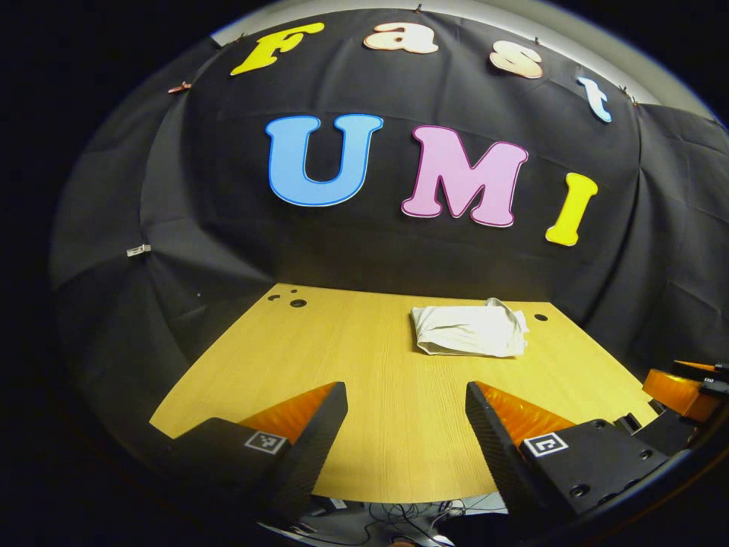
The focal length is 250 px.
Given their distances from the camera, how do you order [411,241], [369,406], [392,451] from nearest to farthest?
[392,451], [369,406], [411,241]

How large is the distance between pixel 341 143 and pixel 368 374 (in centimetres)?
64.4

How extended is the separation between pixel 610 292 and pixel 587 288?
10.5cm

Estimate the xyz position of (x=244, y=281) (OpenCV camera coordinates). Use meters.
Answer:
(-0.451, 0.031, 0.823)

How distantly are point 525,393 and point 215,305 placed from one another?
0.986 meters

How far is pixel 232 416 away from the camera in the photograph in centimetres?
32.2

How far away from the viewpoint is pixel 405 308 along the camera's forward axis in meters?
0.747

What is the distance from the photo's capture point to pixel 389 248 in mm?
716

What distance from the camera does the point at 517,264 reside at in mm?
667

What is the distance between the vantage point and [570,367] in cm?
41.5

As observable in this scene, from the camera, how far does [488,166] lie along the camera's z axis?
0.541 metres

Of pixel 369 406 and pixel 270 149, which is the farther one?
pixel 270 149

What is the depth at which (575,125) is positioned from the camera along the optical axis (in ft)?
1.279

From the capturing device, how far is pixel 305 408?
11.7 centimetres

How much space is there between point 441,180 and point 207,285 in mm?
859

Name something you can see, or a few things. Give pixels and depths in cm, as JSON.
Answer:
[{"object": "white trousers", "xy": [470, 332], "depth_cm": 53.5}, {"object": "wooden table", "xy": [350, 372], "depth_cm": 47.7}]

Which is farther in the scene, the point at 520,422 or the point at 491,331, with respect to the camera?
the point at 491,331

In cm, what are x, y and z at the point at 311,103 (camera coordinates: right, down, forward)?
(-18.0, -53.6, 51.3)
